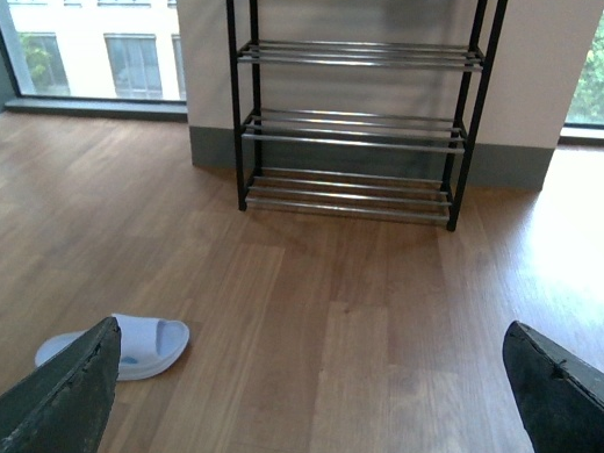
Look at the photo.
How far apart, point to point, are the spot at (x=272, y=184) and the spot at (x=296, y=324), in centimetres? 52.8 centimetres
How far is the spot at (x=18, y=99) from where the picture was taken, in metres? 1.659 metres
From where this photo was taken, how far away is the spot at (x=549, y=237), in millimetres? 1055 millimetres
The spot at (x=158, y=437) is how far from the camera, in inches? 24.3 inches
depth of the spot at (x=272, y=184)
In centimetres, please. 124.0 centimetres
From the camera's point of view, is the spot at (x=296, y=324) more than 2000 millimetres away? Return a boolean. False
